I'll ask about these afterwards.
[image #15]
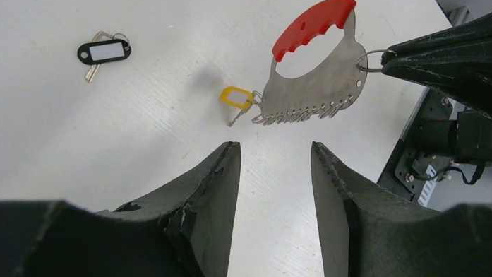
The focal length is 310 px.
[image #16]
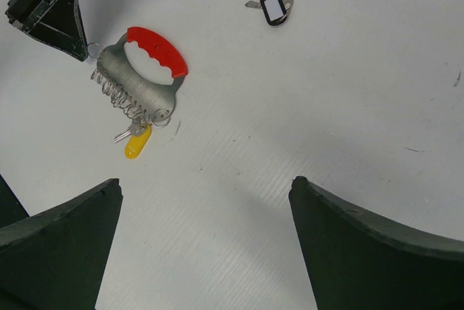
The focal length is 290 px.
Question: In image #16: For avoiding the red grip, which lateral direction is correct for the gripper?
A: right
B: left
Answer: A

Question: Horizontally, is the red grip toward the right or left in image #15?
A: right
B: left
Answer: A

